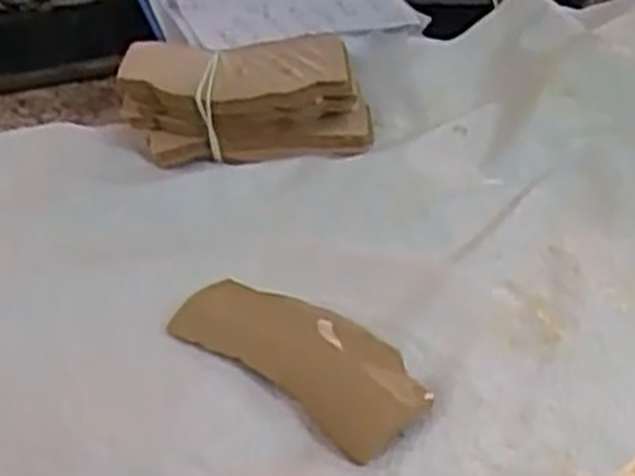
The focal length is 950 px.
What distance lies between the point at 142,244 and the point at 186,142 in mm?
70

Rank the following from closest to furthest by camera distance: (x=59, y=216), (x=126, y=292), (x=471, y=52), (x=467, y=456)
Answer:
(x=467, y=456) < (x=126, y=292) < (x=59, y=216) < (x=471, y=52)

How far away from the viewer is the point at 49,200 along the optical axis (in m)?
0.463

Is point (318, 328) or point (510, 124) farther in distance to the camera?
point (510, 124)

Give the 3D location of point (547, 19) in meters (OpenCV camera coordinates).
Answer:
(0.135, -0.129, 0.550)

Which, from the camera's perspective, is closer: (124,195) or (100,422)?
(100,422)

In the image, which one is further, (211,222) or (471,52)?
(471,52)

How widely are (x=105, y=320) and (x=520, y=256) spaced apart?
18.0 cm

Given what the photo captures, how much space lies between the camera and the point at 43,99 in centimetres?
54.6

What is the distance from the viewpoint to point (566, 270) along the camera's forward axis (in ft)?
1.331

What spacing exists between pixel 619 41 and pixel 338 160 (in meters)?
0.168

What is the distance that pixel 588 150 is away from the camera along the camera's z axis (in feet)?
1.533

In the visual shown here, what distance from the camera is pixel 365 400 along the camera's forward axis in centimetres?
35.4

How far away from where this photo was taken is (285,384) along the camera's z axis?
366 millimetres

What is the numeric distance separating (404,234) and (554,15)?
202mm

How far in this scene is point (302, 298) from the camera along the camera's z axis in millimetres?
403

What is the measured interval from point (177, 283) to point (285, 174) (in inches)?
3.44

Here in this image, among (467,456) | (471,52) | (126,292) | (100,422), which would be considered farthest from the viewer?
(471,52)

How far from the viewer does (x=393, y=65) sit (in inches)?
21.12

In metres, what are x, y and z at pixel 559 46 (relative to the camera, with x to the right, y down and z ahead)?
(0.134, -0.106, 0.515)

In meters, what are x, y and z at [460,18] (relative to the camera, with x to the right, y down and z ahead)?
(0.091, -0.140, 0.597)

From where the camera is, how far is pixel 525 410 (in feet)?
1.129

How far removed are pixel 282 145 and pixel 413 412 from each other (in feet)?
0.602
